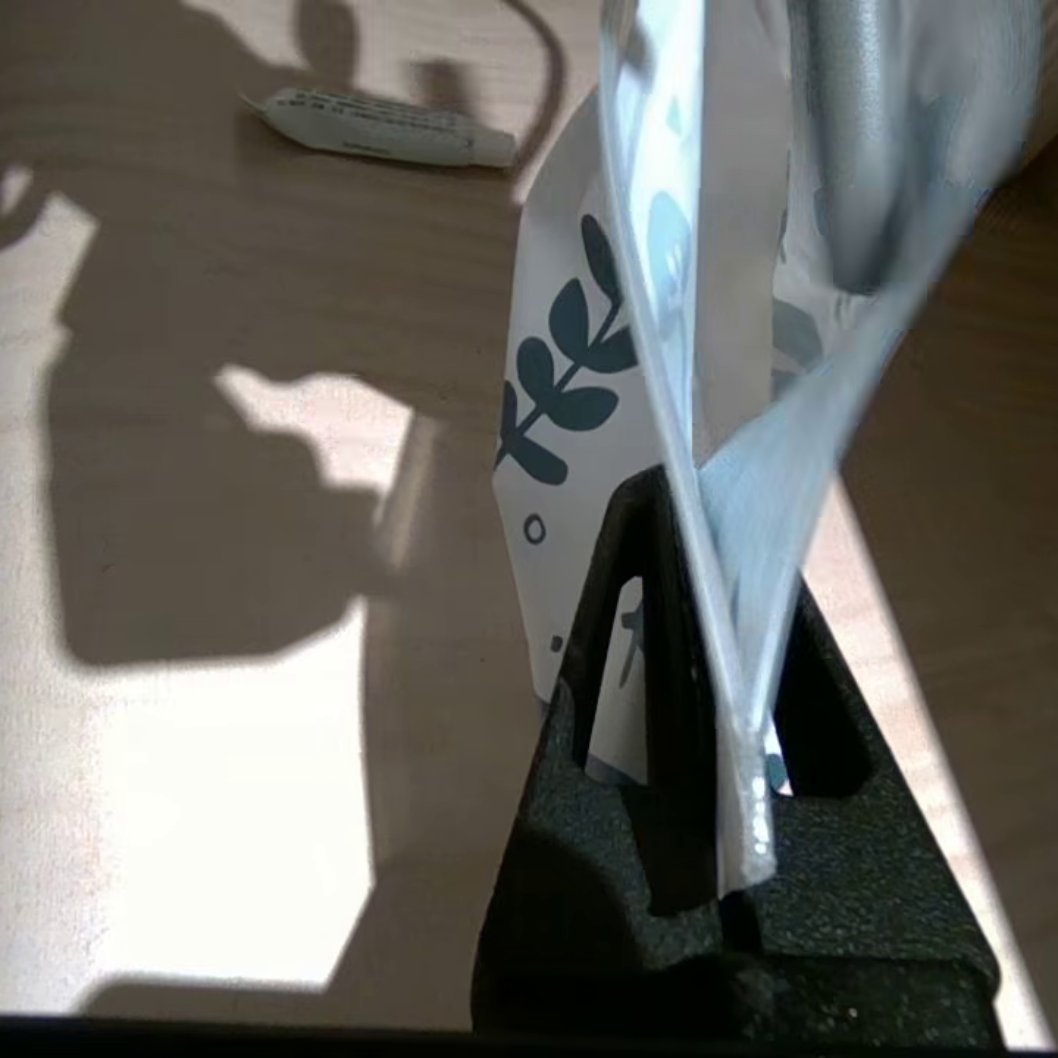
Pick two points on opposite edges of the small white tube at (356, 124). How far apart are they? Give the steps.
Real span ~ 6.6 cm
Opposite edges: (256, 110), (514, 148)
Span in pixels = sqrt((514 - 256)**2 + (148 - 110)**2) = 261 px
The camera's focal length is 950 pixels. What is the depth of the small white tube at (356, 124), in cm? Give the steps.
Depth = focal length * real span / span in pixels = 950 * 6.6 / 261 = 24.0 cm
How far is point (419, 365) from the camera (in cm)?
22.5
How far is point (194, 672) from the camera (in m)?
0.177
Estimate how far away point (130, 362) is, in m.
0.201
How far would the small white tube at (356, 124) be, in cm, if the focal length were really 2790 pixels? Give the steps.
Depth = focal length * real span / span in pixels = 2790 * 6.6 / 261 = 70.6 cm
